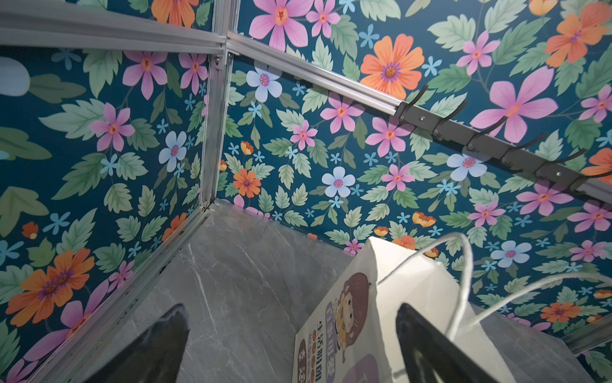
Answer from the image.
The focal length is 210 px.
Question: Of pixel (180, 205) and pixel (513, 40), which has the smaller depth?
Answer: pixel (513, 40)

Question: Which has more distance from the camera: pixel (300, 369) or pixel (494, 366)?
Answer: pixel (300, 369)

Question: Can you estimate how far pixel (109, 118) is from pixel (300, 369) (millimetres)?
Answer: 463 millimetres

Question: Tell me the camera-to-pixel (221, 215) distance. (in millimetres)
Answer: 607 millimetres

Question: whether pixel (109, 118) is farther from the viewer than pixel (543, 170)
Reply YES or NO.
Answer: NO

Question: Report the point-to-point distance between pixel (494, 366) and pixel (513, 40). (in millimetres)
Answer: 482 millimetres

